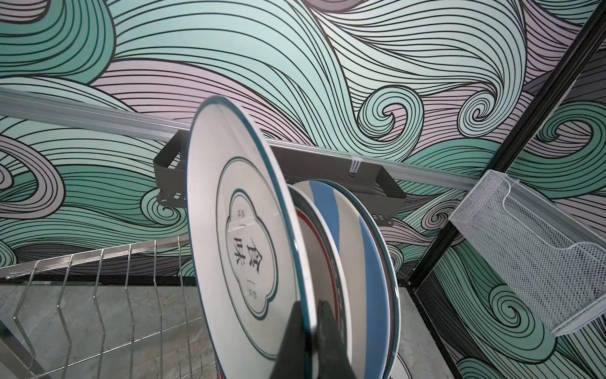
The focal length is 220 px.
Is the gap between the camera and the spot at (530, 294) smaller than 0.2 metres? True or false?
false
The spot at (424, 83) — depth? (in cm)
42.7
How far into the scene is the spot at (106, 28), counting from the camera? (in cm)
32.9
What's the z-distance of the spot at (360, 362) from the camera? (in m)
0.155
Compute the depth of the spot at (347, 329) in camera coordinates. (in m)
0.129
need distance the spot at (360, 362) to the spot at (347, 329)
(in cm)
4.7
